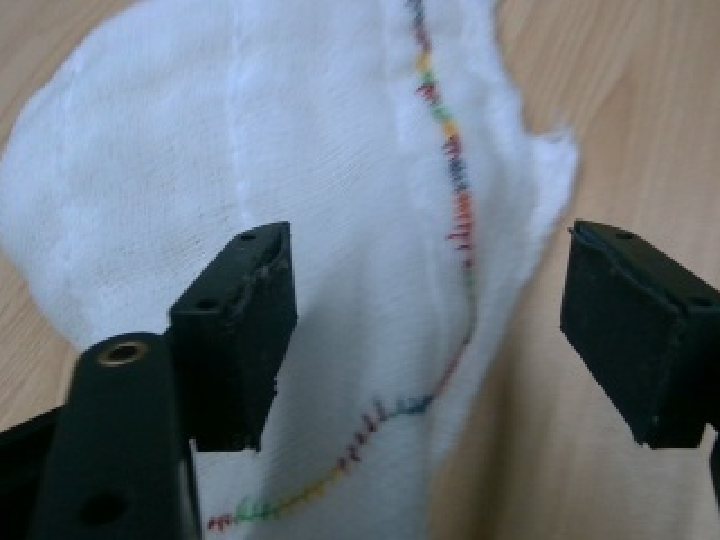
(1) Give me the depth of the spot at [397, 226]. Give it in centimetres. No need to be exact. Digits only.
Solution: 13
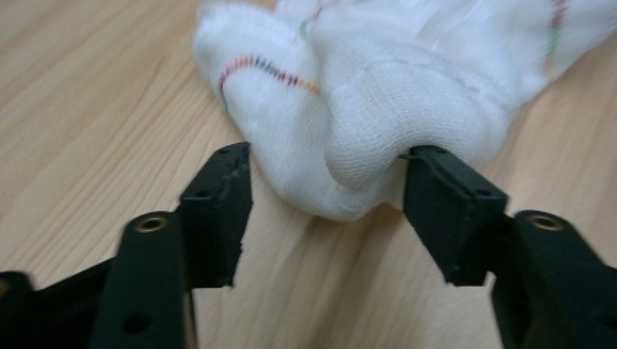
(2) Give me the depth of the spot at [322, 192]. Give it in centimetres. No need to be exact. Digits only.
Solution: 11
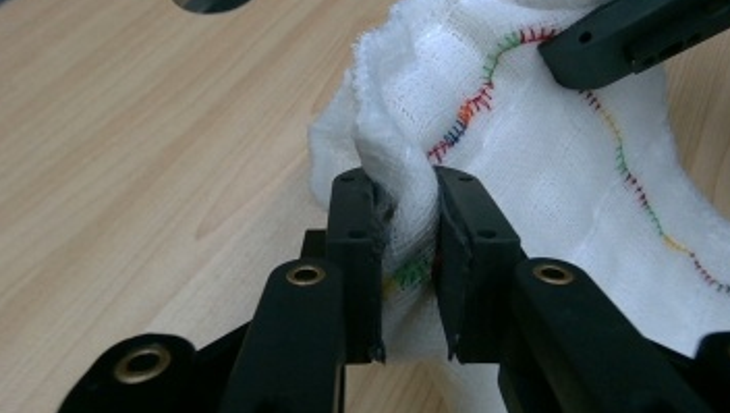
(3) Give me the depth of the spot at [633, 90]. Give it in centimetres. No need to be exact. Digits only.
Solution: 14
